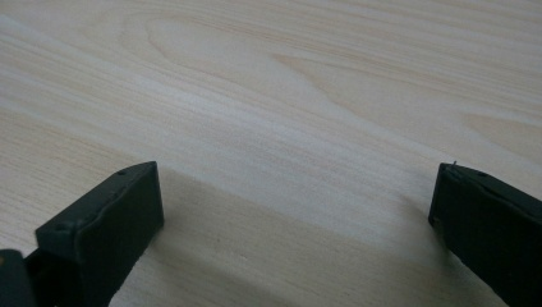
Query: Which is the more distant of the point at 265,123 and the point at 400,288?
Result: the point at 265,123
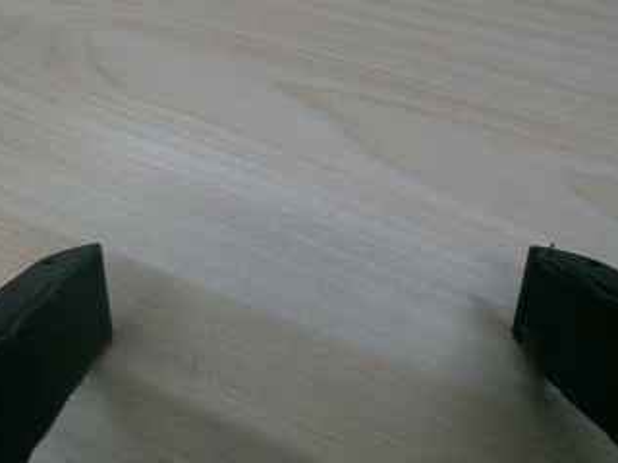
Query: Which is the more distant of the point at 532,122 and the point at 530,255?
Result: the point at 532,122
